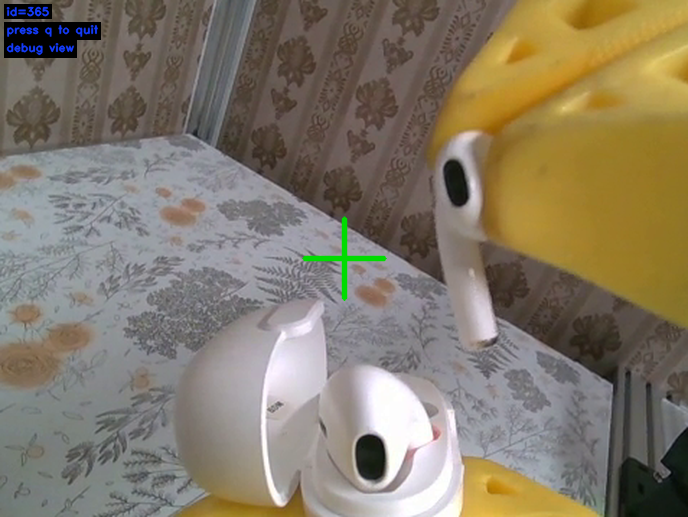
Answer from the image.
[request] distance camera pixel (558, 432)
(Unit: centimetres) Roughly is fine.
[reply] 56 cm
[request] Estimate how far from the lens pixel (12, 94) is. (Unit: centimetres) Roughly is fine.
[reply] 65 cm
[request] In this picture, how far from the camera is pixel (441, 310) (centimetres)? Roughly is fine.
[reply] 69 cm
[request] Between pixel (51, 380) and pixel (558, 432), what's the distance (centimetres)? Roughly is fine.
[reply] 47 cm
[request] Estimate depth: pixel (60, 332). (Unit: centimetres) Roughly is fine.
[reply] 44 cm
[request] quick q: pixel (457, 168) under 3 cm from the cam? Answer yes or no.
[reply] No
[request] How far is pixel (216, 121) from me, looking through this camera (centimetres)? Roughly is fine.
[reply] 93 cm
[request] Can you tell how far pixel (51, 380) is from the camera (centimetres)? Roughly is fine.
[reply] 39 cm
